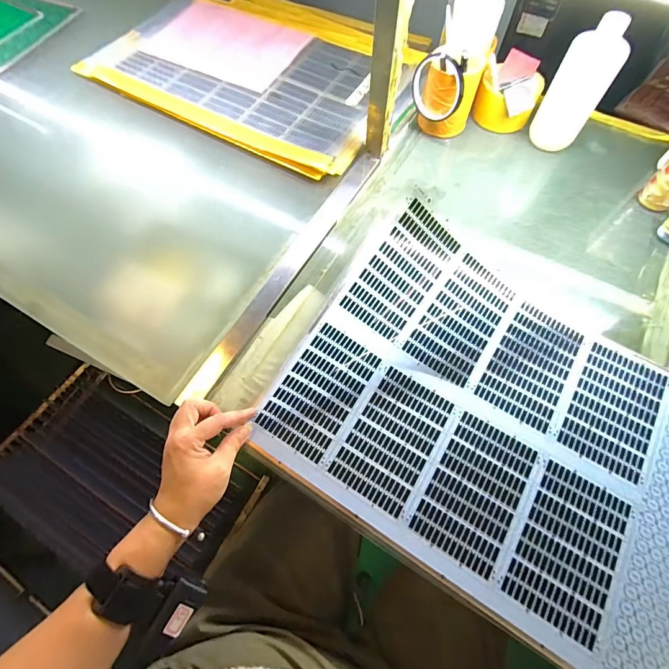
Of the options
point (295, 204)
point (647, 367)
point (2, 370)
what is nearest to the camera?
point (647, 367)

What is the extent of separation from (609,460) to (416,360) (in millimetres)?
239

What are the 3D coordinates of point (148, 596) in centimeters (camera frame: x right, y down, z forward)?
(-16.0, 22.5, 31.2)

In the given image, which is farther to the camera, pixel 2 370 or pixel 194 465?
pixel 2 370

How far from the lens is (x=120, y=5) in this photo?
1.105m

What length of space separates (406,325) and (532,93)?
1.477 feet

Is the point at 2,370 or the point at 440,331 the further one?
the point at 2,370

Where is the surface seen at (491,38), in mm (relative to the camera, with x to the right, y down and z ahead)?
(238, -450, 551)

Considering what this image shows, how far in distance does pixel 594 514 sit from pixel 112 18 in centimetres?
166.9

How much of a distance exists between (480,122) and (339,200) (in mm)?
288

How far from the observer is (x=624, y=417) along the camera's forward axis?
42.6 cm

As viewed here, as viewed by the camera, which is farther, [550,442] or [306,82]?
[306,82]

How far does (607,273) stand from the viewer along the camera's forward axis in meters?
0.504

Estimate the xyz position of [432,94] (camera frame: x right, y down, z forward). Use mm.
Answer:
(152, -373, 564)

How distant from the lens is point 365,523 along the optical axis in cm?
38.3

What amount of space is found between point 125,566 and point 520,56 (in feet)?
2.758

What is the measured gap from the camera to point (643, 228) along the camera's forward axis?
0.534 m

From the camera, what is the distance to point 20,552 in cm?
87.4

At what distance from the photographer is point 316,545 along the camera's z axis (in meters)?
0.497

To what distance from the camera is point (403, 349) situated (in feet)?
1.462

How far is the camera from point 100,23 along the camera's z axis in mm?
1101

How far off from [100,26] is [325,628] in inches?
63.71

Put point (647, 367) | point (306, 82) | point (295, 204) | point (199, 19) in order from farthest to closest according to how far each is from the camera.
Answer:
1. point (199, 19)
2. point (306, 82)
3. point (295, 204)
4. point (647, 367)
